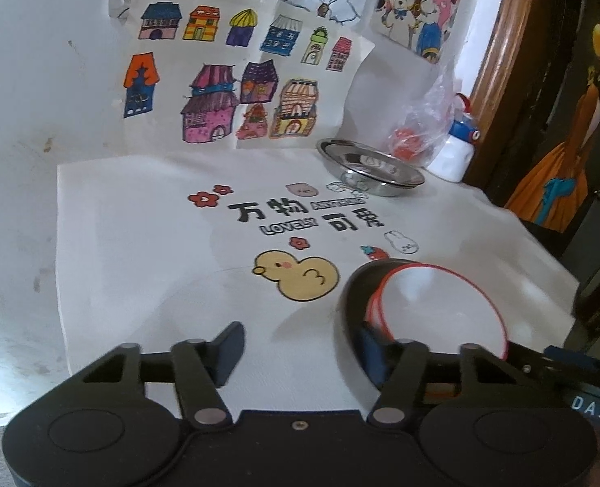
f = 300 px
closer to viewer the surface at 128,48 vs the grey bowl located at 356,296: The grey bowl located at 356,296.
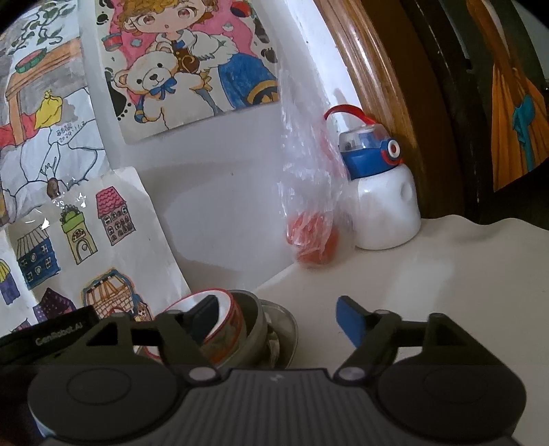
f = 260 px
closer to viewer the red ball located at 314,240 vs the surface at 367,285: The surface at 367,285.
